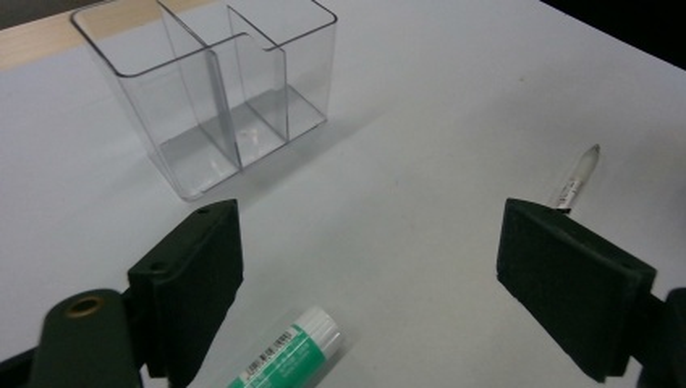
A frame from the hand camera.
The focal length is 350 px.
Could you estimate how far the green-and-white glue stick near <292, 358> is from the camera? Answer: about 164 mm
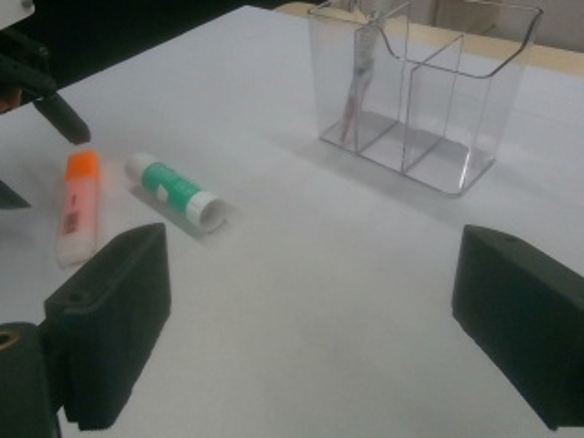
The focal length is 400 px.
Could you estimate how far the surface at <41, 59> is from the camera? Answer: about 272 mm
